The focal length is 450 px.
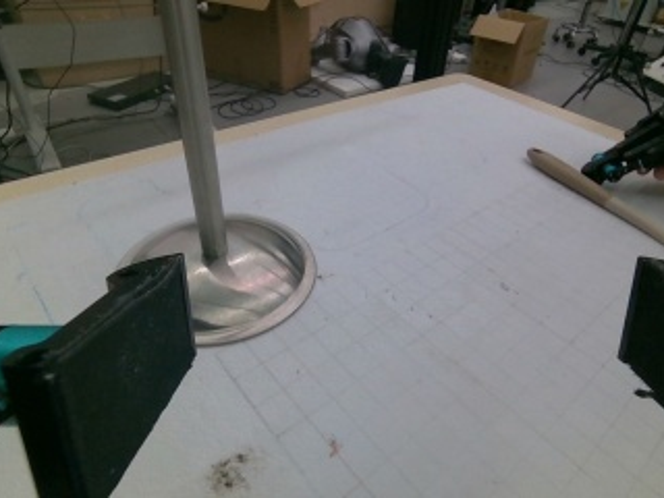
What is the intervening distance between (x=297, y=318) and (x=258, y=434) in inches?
3.48

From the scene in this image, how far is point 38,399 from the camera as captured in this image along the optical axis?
0.054 metres

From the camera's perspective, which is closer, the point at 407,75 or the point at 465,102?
the point at 465,102

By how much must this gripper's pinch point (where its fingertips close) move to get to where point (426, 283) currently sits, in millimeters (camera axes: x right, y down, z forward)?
(58, 20, 240)

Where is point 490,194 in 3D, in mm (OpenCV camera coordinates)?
(167, -58, 464)

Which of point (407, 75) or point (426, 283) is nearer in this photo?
point (426, 283)

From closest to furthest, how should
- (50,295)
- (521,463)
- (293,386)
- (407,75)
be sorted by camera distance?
1. (521,463)
2. (293,386)
3. (50,295)
4. (407,75)

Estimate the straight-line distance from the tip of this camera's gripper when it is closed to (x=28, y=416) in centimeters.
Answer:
7.9

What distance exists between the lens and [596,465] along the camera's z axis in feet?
0.789

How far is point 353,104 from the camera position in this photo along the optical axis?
64.2cm

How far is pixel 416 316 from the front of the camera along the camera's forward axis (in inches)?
12.79

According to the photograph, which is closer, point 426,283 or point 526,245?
point 426,283

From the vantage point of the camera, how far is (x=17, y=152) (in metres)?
1.719

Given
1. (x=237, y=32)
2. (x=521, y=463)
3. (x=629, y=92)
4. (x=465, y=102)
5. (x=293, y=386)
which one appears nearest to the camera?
(x=521, y=463)

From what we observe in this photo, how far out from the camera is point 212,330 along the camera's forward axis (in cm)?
30.5

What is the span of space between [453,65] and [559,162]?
2.746 metres

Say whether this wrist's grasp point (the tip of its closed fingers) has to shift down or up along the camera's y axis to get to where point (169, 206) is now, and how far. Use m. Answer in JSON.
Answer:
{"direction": "up", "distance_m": 0.046}

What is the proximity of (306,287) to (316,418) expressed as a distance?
10.6 centimetres

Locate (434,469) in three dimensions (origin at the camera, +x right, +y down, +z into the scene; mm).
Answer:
(55, 119, 238)

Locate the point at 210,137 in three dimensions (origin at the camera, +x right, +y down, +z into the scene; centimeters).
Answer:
(-7.6, -7.0, 28.9)

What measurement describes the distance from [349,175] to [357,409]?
27.8 cm

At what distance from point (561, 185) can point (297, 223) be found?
0.302 m

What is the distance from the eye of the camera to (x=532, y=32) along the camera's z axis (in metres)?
2.536

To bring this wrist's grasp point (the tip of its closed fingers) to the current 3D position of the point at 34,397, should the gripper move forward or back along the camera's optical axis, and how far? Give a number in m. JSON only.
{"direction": "back", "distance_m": 0.058}

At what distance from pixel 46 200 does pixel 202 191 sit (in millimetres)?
209

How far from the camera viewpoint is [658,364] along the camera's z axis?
79 mm

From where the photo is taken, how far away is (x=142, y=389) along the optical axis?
7.2cm
